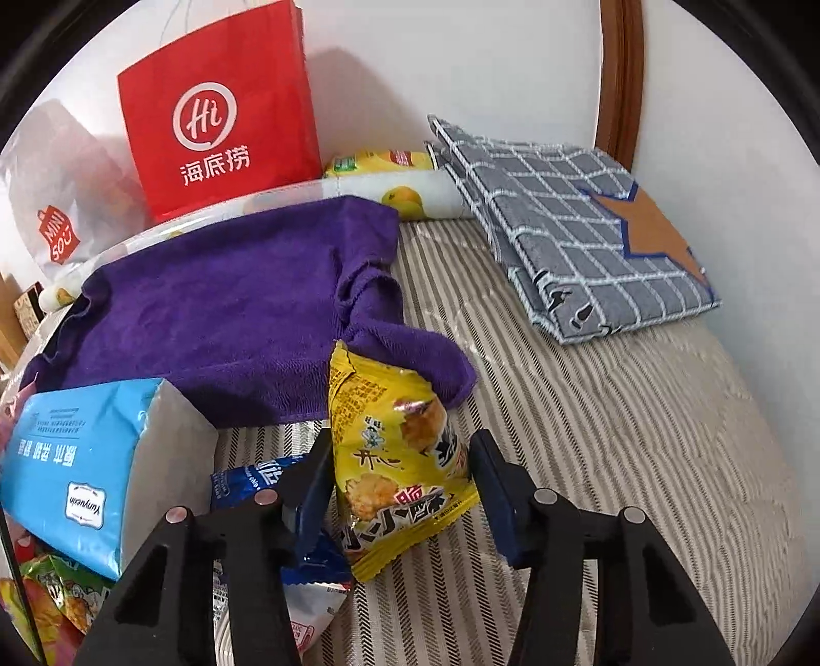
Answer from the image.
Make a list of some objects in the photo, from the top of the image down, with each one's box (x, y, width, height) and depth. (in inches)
- gray plaid folded cloth: [428, 116, 292, 228], 8.3 in
- yellow plastic package: [325, 151, 109, 26], 12.9 in
- purple towel: [22, 197, 454, 231], 7.9 in
- blue snack bag: [211, 454, 141, 131], 3.7 in
- white plastic bag: [213, 561, 139, 105], 3.3 in

